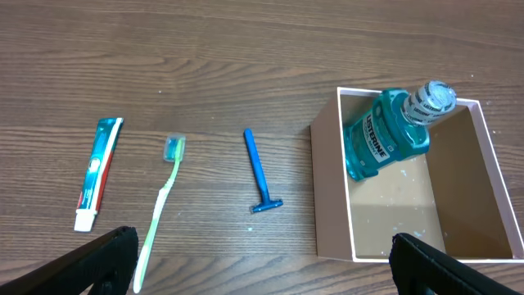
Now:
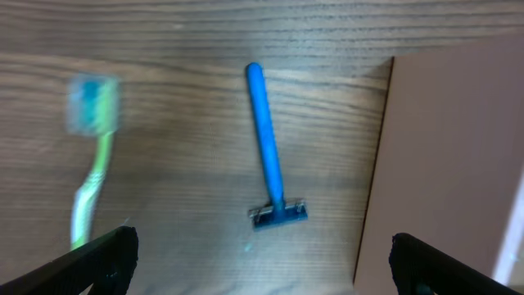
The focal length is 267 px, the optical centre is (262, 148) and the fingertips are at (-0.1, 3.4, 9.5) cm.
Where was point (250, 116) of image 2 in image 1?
[247, 154]
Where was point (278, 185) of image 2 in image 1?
[264, 184]
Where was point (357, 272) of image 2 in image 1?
[317, 245]
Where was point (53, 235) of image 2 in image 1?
[140, 220]
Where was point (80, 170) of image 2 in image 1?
[161, 182]
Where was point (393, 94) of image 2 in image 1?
[312, 138]
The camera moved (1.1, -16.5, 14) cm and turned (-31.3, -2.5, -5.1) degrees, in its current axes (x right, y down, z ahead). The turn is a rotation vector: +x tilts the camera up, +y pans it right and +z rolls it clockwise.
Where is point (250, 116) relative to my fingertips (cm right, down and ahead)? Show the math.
In image 1: (247, 154)
Lens distortion: small
Without the rotation = (247, 154) rotated by (31.3, 2.5, 5.1) degrees = (264, -7)
Shift in y = -7 − 116 = -123 px
Pixels from centre = -7 − 148 = -155 px
Depth = (focal length × move down − pixels from centre × move ahead) ÷ shift = (267 × (-16.5) − (-155) × 14) ÷ (-123) = (-4405.5 − (-2170)) ÷ (-123) = -2235.5 ÷ (-123) = 18.2 cm
Right of the camera = (x − centre x) × depth ÷ focal length = (250 − 262) × 18.2 ÷ 267 = -0.8 cm
Down from the camera = (y − centre y) × depth ÷ focal length = (116 − 148) × 18.2 ÷ 267 = -2.2 cm
Offset = (right, down, depth) − fingertips = (-0.8, -2.2, 18.2) − (-0.1, 3.4, 9.5) = (-0.7, -5.6, 8.7) cm
Between the fingers? no
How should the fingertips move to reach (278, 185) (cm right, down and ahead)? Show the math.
In image 1: (264, 184)
Lens distortion: small
Without the rotation = (264, 184) rotated by (31.3, 2.5, 5.1) degrees = (280, 32)
Shift in y = 32 − 185 = -153 px
Pixels from centre = 32 − 148 = -116 px
Depth = (focal length × move down − pixels from centre × move ahead) ÷ shift = (267 × (-16.5) − (-116) × 14) ÷ (-153) = (-4405.5 − (-1624)) ÷ (-153) = -2781.5 ÷ (-153) = 18.2 cm
Right of the camera = (x − centre x) × depth ÷ focal length = (278 − 262) × 18.2 ÷ 267 = 1.1 cm
Down from the camera = (y − centre y) × depth ÷ focal length = (185 − 148) × 18.2 ÷ 267 = 2.5 cm
Offset = (right, down, depth) − fingertips = (1.1, 2.5, 18.2) − (-0.1, 3.4, 9.5) = (1.2, -0.9, 8.7) cm
Between the fingers? no
